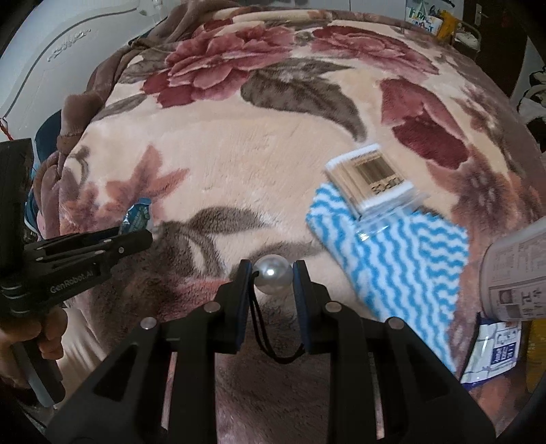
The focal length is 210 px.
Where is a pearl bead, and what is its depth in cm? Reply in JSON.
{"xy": [273, 279], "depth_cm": 11.2}
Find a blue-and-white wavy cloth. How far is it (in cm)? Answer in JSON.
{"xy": [404, 272], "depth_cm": 15.4}
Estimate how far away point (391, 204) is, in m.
0.172
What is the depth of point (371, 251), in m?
0.172
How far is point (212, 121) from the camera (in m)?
0.302
